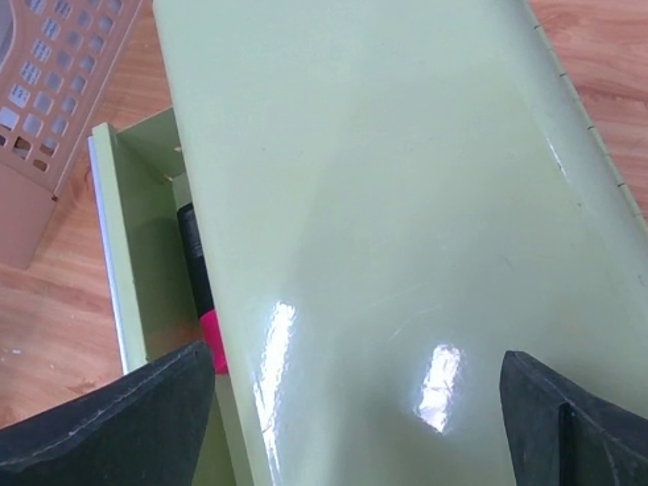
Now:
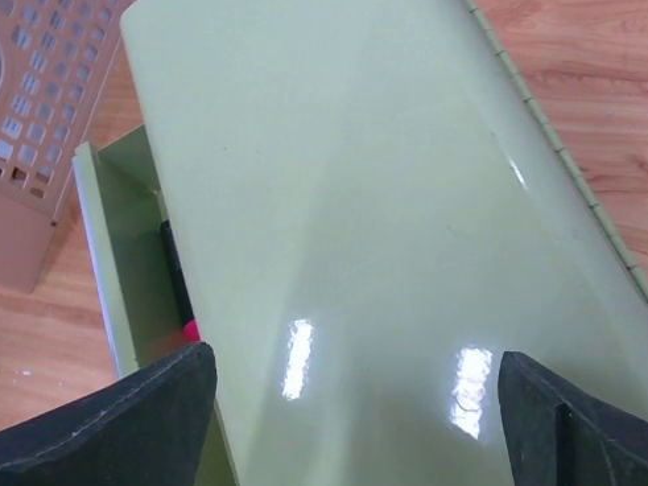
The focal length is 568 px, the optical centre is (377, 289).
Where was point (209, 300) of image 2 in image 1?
[237, 308]
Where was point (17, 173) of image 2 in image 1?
[20, 143]
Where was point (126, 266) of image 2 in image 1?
[139, 257]
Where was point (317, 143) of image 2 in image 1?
[365, 153]
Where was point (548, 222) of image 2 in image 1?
[613, 264]
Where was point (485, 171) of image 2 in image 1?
[547, 202]
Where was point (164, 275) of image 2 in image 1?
[176, 267]
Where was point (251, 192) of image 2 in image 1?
[290, 198]
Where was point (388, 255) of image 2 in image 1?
[437, 281]
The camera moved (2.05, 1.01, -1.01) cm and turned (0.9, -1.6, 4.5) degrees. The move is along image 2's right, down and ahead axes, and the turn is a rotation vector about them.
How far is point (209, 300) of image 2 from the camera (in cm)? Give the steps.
Same point in image 1: (237, 308)
Lens distortion: small
Corrected for the turn = (237, 308) rotated by (-0.9, 1.6, -4.5) degrees = (256, 327)
Shift in x = 256 - 209 = 47 px
Pixels from centre = 256 - 377 = -121 px
Depth = (focal length * move right - pixels from centre * move ahead) / shift = (568 * 2.05 - (-121) * (-1.01)) / 47 = (1164.4 - 122.21) / 47 = 1042.19 / 47 = 22.2 cm
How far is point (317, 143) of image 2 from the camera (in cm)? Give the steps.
Same point in image 1: (365, 153)
Lens distortion: small
Corrected for the turn = (365, 153) rotated by (-0.9, 1.6, -4.5) degrees = (371, 163)
Shift in x = 371 - 317 = 54 px
Pixels from centre = 371 - 377 = -6 px
Depth = (focal length * move right - pixels from centre * move ahead) / shift = (568 * 2.05 - (-6) * (-1.01)) / 54 = (1164.4 - 6.06) / 54 = 1158.34 / 54 = 21.5 cm
